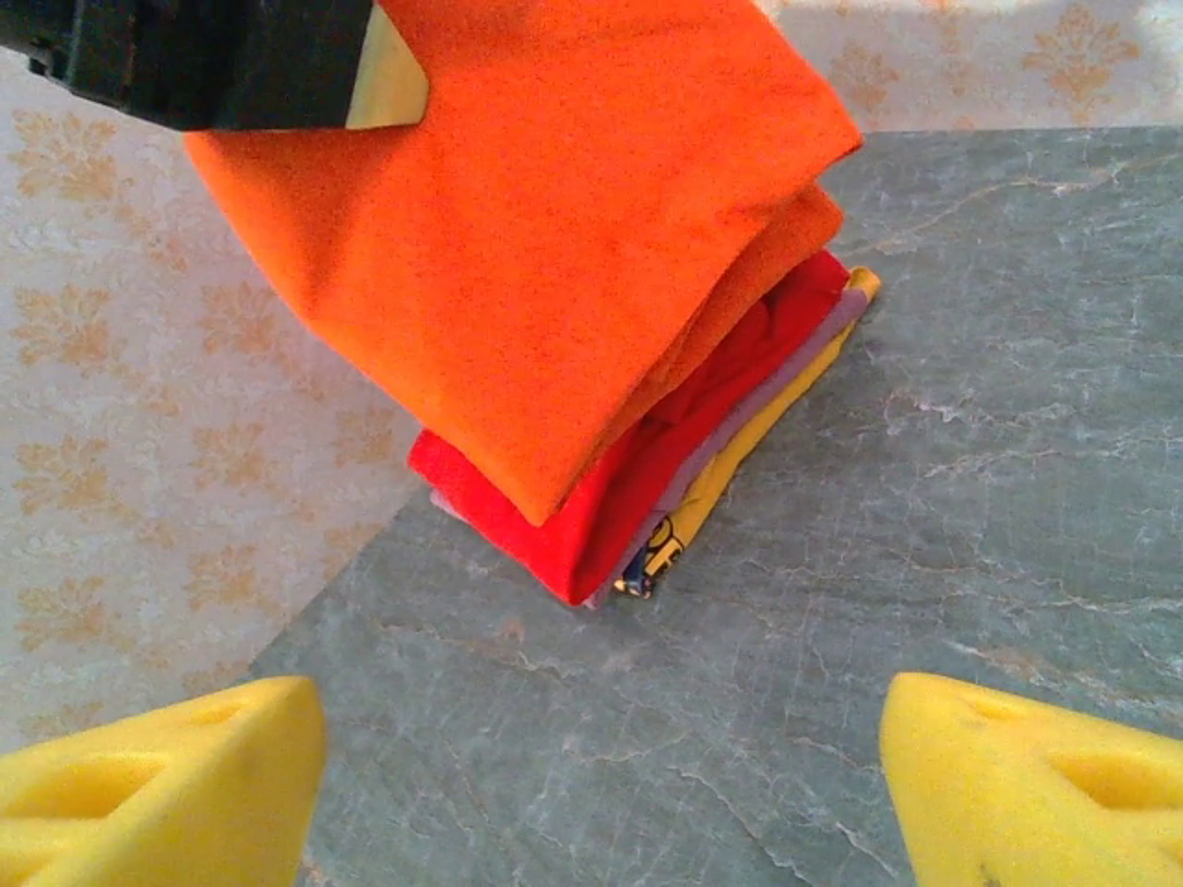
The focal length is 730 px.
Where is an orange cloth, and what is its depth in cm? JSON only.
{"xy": [527, 259], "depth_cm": 24.4}
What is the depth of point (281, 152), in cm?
22.5
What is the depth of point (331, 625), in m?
0.474
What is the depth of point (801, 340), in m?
0.364
